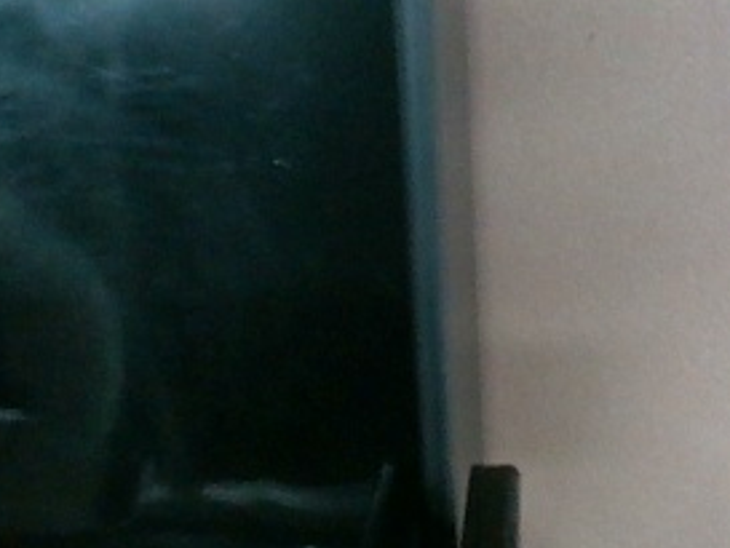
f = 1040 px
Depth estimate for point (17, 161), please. 22.7 cm
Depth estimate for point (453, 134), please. 23.2 cm
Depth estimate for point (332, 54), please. 20.6 cm
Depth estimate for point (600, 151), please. 23.2 cm
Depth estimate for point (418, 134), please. 14.5 cm
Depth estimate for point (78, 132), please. 22.2 cm
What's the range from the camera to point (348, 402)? 22.8 cm
